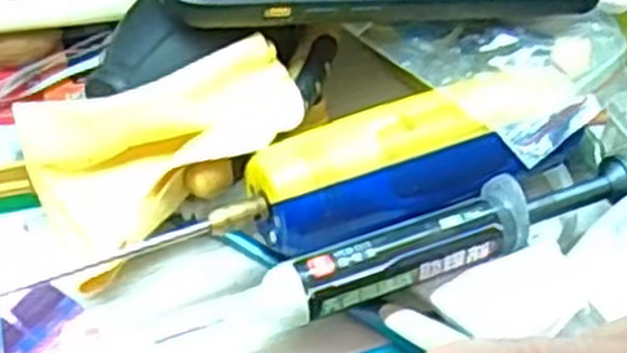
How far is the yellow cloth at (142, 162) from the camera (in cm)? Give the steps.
Edge pixels: (32, 189), (306, 108)
Real size ≈ 8.6 cm
Apparent size = √((306 − 32)² + (189 − 108)²) = 286 px
Focal length ≈ 940 px
Depth = focal length × real size ÷ apparent size = 940 × 8.6 ÷ 286 = 28.3 cm
